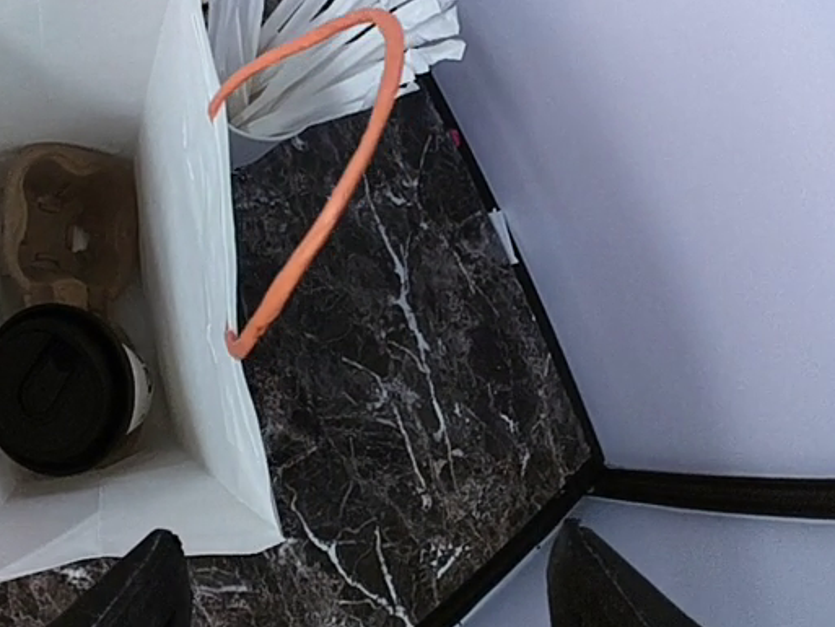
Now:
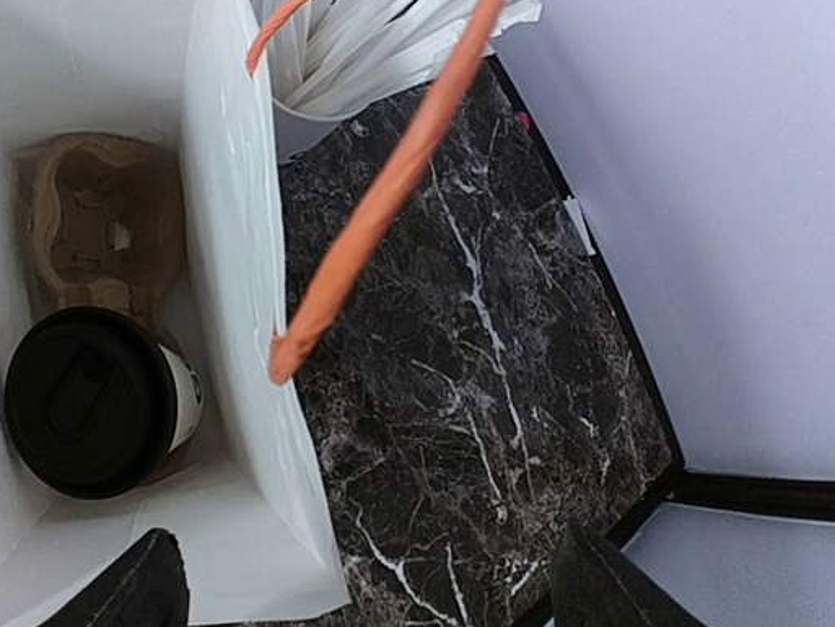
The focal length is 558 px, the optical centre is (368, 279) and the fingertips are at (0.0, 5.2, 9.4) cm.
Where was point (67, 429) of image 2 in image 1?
[37, 412]
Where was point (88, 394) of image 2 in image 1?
[57, 382]
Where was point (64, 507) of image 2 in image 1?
[32, 484]
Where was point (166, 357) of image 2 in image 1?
[125, 350]
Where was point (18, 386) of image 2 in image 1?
out of view
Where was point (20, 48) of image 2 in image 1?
[3, 71]
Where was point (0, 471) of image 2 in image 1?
out of view
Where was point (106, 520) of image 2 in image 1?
[70, 495]
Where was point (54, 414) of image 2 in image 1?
[26, 399]
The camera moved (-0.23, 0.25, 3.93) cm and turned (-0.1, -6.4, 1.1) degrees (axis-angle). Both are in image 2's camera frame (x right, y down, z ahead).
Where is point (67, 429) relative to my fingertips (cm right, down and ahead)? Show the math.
Same point in image 1: (37, 412)
Lens distortion: too large to triangulate
Depth by eye: about 21.7 cm
Right of the camera: about -13.4 cm
Down from the camera: about 6.6 cm
Offset = (right, down, depth) - fingertips = (-13.4, 6.6, 21.7) - (0.0, 5.2, 9.4) = (-13.4, 1.4, 12.3) cm
Would the fingertips close on that exact spot? no
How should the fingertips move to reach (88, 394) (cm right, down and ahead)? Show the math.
Same point in image 1: (57, 382)
Lens distortion: too large to triangulate
Depth by eye: about 22.1 cm
Right of the camera: about -12.3 cm
Down from the camera: about 5.1 cm
Offset = (right, down, depth) - fingertips = (-12.3, 5.1, 22.1) - (0.0, 5.2, 9.4) = (-12.3, -0.1, 12.7) cm
Would the fingertips close on that exact spot? no
